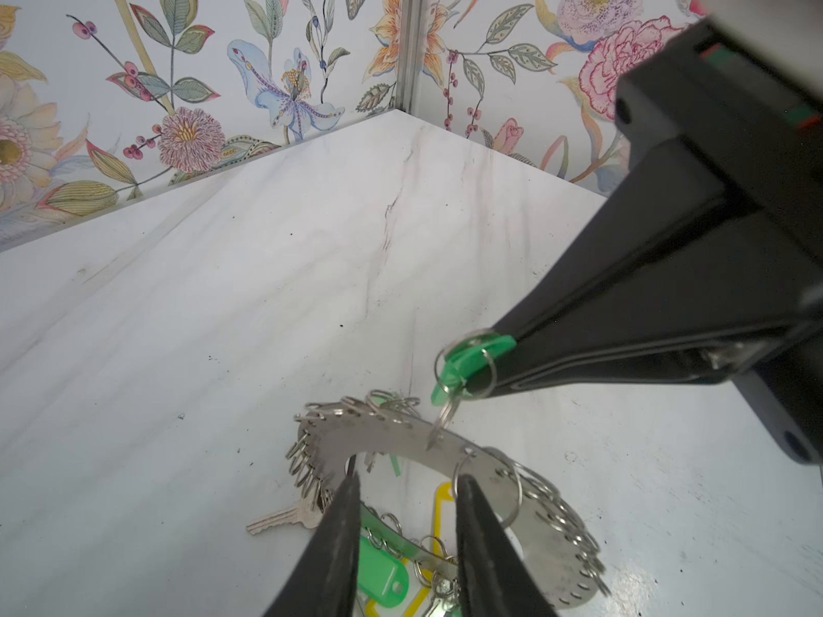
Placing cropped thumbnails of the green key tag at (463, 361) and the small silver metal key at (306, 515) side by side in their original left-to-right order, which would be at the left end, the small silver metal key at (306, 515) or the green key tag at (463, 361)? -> The small silver metal key
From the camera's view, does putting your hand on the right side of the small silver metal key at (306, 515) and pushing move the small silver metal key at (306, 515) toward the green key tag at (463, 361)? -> No
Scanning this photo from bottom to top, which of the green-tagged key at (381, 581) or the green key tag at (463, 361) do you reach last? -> The green key tag
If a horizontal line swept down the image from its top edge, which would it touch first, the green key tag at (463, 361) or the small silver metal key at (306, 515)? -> The green key tag
